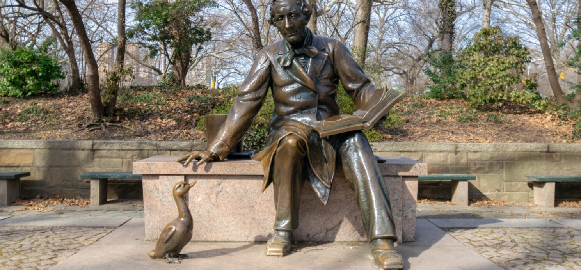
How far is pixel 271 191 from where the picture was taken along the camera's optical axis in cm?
431

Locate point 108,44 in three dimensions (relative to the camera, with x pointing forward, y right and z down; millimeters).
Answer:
(14553, -5404, -2686)

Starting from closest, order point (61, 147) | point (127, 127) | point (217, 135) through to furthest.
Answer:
1. point (217, 135)
2. point (61, 147)
3. point (127, 127)

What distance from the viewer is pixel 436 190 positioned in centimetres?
797

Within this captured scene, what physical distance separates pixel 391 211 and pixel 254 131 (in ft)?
15.5

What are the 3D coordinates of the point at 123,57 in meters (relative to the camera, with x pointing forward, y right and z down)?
(10.16, -3.46, -1.61)

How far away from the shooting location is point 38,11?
8555 mm

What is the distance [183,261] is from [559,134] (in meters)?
8.43

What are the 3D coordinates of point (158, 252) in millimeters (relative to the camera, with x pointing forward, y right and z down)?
(3592, -969, 859)

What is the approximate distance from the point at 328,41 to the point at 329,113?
2.06 feet

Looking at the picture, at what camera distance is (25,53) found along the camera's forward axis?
36.9 ft

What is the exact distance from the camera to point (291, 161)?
12.2 ft

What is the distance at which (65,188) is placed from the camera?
7.74 meters

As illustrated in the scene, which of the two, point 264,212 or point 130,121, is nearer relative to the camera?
point 264,212

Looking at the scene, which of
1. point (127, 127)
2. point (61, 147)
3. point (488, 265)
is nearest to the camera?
point (488, 265)

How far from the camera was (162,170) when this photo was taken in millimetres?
4213

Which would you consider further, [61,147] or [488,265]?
[61,147]

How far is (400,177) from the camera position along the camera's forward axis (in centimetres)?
427

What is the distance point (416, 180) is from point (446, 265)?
36.1 inches

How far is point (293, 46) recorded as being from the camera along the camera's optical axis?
4.19 metres

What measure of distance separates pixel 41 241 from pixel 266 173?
2212 millimetres

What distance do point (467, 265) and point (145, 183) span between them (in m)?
2.70

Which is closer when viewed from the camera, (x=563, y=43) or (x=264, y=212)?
(x=264, y=212)
